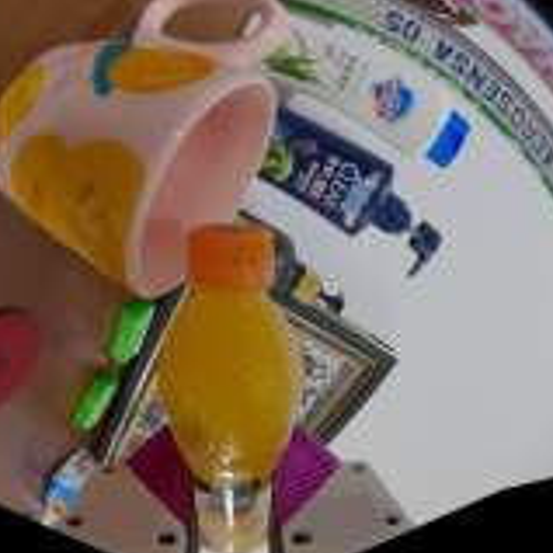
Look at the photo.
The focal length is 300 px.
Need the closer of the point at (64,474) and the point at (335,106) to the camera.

the point at (335,106)

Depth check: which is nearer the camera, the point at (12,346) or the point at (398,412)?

the point at (12,346)

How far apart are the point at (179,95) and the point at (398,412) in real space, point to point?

58.9cm

